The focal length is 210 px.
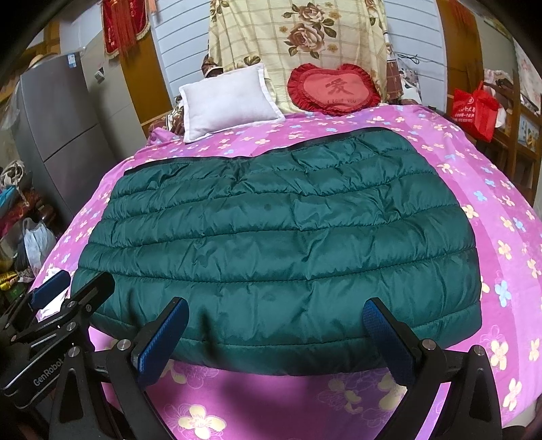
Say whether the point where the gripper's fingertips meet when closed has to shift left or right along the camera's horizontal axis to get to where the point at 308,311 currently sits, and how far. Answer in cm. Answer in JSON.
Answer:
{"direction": "right", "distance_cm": 2.1}

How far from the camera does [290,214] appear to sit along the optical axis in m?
0.17

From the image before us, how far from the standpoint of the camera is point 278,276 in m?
0.14

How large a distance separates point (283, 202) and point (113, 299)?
0.592 feet

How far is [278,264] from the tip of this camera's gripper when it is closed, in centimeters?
2.3

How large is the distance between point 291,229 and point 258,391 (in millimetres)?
142

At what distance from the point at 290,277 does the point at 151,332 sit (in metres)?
0.09

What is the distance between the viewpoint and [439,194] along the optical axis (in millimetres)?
149

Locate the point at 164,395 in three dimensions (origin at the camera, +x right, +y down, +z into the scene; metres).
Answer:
(-0.108, 0.154, 0.143)

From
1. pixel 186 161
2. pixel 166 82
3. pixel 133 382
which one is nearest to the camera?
pixel 133 382

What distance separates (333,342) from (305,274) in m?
0.05

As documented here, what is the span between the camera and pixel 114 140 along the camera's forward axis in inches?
50.20

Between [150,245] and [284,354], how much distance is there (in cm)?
15.6

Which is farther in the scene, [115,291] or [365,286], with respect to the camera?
[115,291]

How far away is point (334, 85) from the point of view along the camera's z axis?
0.78 metres

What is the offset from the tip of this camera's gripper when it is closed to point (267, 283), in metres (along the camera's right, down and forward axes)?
(-0.005, -0.007, 0.008)

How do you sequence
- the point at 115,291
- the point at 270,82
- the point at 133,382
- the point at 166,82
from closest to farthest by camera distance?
the point at 133,382, the point at 115,291, the point at 270,82, the point at 166,82

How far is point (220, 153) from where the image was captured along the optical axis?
55.2cm

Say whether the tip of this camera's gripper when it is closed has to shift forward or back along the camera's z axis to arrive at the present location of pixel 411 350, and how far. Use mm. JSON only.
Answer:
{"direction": "back", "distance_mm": 73}

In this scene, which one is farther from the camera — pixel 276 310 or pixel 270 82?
pixel 270 82

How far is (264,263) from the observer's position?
142 millimetres

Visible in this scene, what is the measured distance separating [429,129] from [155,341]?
0.86m

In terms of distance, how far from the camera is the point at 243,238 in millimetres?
155

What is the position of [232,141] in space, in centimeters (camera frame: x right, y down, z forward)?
(-13.2, -32.1, 61.8)

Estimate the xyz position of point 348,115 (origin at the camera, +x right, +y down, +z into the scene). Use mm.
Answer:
(335, -558, 766)

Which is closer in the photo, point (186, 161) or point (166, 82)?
point (186, 161)

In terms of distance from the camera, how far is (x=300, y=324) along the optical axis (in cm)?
12.1
